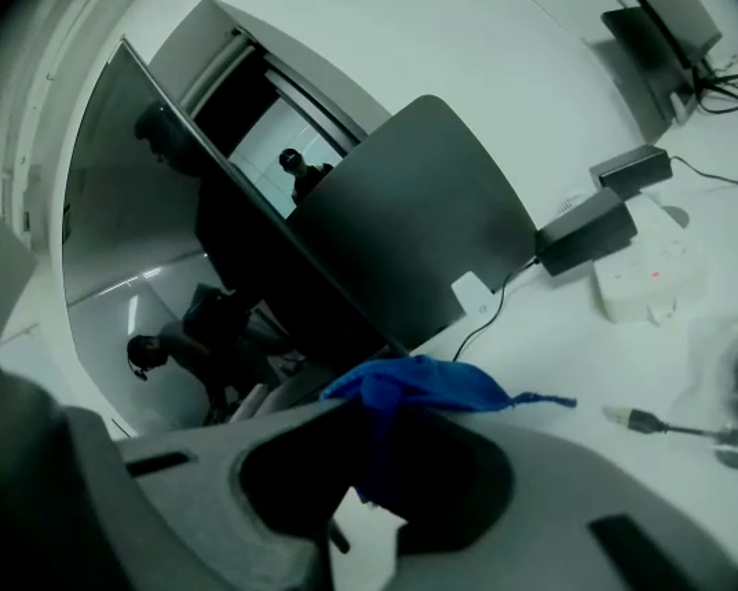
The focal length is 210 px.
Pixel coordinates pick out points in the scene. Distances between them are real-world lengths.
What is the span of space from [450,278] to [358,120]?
44.7 centimetres

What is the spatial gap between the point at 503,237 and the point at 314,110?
2.043 ft

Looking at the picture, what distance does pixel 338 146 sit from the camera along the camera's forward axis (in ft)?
1.754

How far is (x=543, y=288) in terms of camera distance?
0.188 meters

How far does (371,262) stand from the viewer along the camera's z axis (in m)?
0.255

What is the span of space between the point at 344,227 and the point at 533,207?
0.255 meters

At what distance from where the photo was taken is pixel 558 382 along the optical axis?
4.37 inches

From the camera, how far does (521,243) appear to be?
21.7 centimetres

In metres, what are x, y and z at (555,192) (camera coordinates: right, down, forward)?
(0.254, -0.144, 0.205)

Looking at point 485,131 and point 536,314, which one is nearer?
point 536,314

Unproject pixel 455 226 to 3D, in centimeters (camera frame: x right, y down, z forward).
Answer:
(9.9, -8.1, 22.3)

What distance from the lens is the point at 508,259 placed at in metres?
0.226

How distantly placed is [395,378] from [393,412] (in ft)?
0.057

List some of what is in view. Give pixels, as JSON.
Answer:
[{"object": "blue cloth", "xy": [416, 382]}]

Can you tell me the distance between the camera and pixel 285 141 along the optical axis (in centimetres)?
56.6

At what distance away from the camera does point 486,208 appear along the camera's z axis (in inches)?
8.25

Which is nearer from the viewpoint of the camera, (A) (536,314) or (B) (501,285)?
(A) (536,314)
